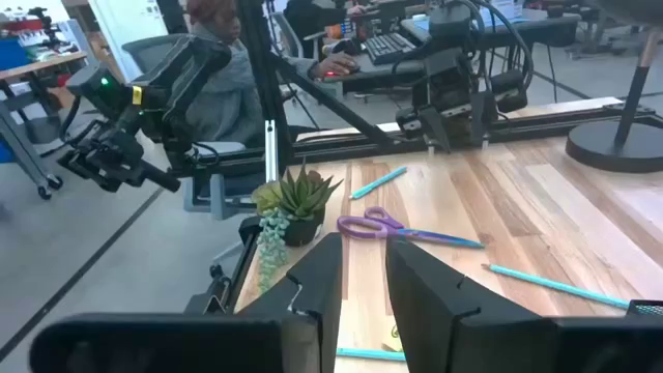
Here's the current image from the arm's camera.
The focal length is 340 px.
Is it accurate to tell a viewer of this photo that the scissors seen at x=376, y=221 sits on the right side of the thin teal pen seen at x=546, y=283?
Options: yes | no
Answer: no
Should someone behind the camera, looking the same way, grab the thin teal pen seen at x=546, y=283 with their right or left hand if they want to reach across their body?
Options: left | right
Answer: left
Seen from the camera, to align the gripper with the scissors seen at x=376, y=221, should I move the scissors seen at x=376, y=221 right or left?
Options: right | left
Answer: left
